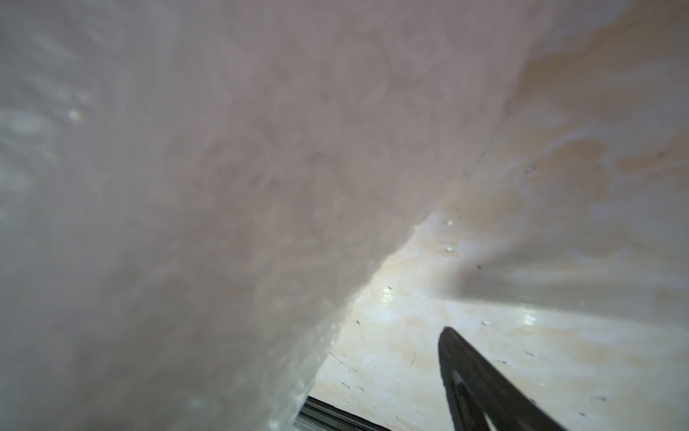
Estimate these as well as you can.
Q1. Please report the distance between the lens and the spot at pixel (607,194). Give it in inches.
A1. 2.5 inches from the camera.

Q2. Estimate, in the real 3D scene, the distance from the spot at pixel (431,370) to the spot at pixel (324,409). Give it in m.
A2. ~0.154 metres

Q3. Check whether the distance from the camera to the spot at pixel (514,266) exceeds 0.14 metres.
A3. No.

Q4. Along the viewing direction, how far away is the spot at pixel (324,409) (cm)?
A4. The depth is 23.5 centimetres.

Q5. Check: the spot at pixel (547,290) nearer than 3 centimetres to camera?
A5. No.

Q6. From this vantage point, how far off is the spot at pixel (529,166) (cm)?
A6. Somewhere near 6.8 centimetres.

